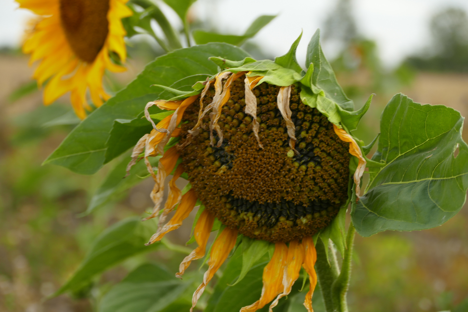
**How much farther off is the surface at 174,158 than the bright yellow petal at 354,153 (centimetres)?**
~7.6 cm

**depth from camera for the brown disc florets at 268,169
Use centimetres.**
~43.8 cm

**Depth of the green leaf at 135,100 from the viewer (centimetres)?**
~47.8 cm

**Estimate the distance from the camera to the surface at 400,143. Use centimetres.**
~43.5 cm

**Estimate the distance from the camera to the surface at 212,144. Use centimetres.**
~44.7 cm

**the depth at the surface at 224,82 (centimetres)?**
~43.4 cm

